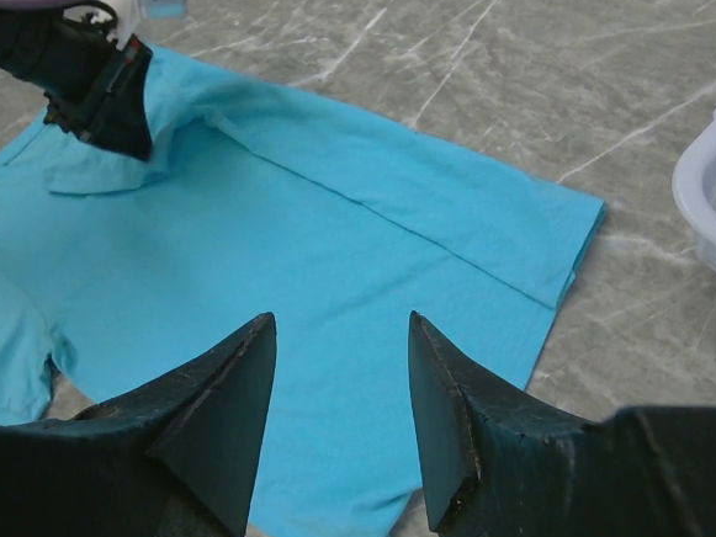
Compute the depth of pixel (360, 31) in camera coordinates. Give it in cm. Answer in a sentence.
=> I'd say 49 cm.
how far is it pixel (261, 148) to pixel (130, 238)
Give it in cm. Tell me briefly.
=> Looks like 16 cm.
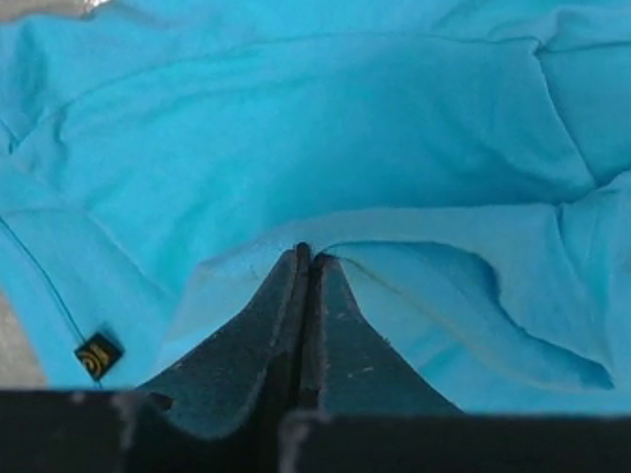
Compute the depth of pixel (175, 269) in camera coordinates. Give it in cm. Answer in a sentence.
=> I'd say 30 cm.
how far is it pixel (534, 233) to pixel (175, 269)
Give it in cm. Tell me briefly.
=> Looks like 14 cm.
